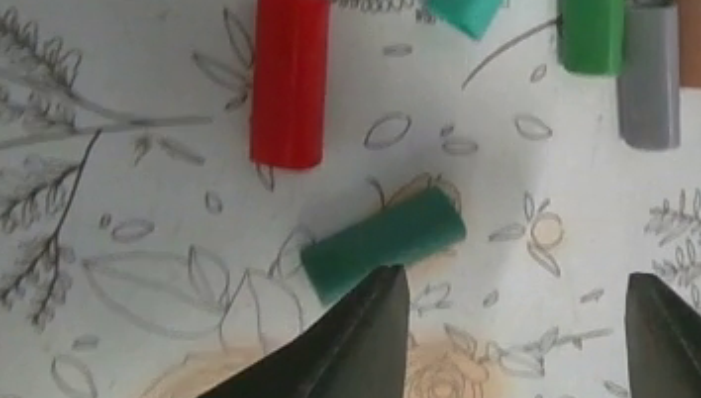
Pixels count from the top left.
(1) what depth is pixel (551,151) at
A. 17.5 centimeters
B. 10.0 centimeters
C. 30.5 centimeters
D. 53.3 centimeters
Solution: A.
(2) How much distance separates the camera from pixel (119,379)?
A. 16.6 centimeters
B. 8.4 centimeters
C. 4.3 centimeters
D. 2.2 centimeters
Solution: A.
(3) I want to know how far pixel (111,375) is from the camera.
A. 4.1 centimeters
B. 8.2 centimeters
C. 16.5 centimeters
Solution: C.
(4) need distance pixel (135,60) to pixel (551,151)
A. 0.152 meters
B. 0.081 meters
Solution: B.
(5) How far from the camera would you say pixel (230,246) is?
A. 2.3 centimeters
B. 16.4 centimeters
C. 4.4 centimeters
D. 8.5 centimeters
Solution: B.
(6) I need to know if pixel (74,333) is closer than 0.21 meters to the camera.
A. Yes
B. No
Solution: A.
